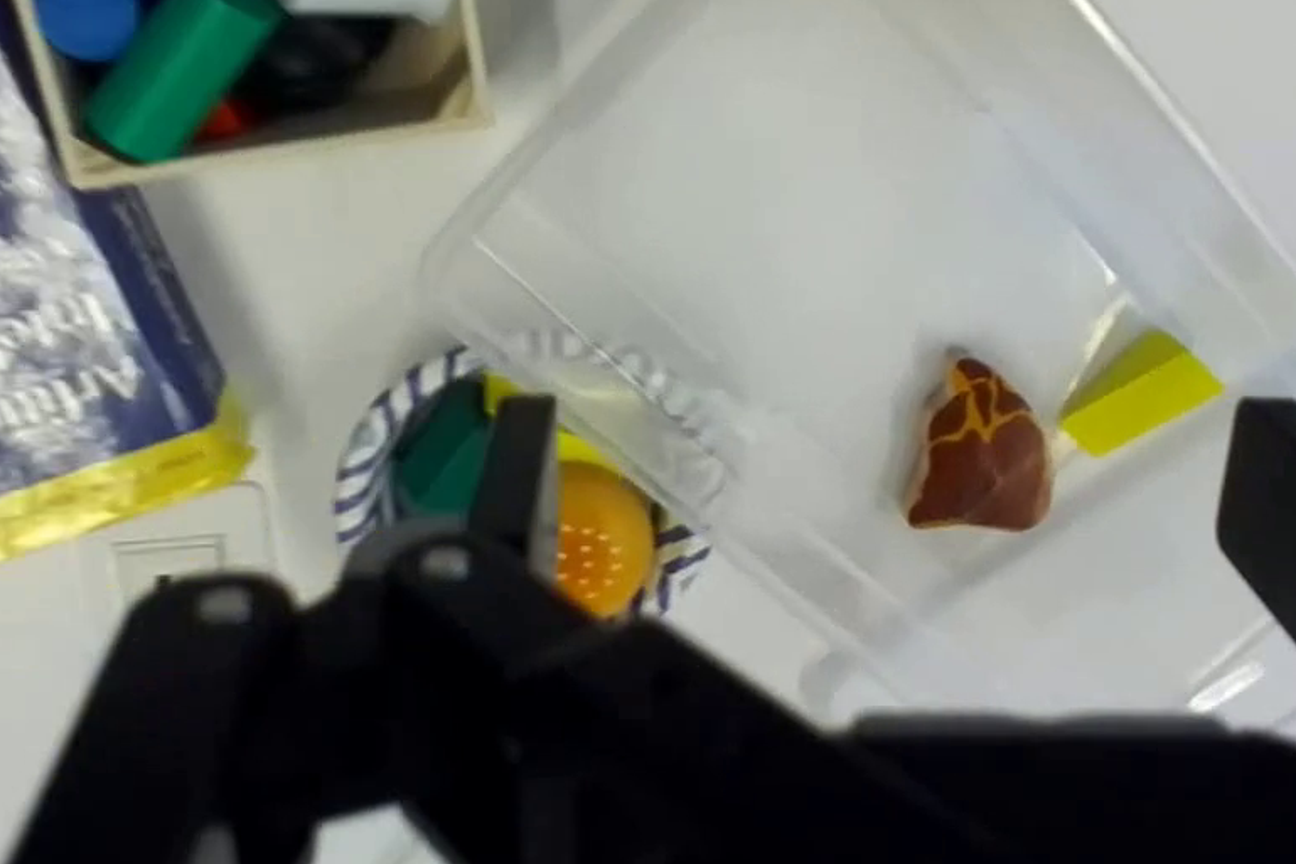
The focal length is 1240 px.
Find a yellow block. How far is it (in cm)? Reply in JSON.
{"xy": [1151, 383], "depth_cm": 52.7}
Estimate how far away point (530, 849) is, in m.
0.099
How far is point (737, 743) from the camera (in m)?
0.086
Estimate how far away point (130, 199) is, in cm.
42.9
